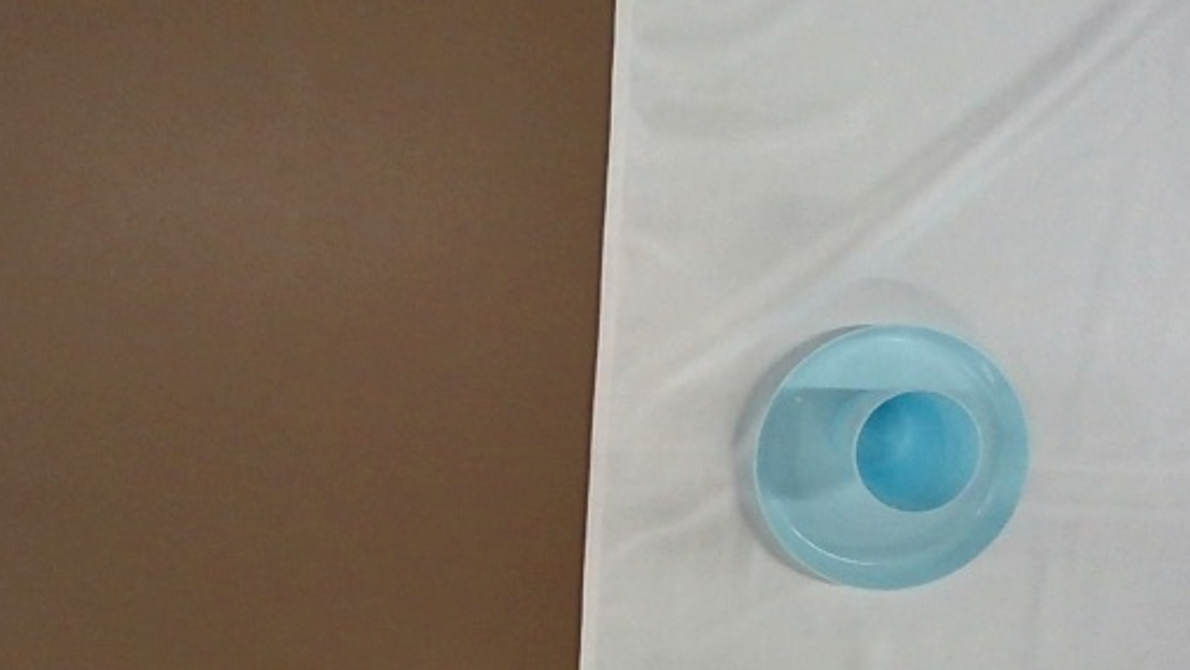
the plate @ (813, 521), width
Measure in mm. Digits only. 186
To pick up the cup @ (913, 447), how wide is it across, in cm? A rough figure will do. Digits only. 18
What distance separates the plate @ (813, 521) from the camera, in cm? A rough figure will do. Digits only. 63
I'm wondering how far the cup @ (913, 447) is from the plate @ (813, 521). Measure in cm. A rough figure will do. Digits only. 8
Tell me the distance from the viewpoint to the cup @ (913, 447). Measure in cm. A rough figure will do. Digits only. 60
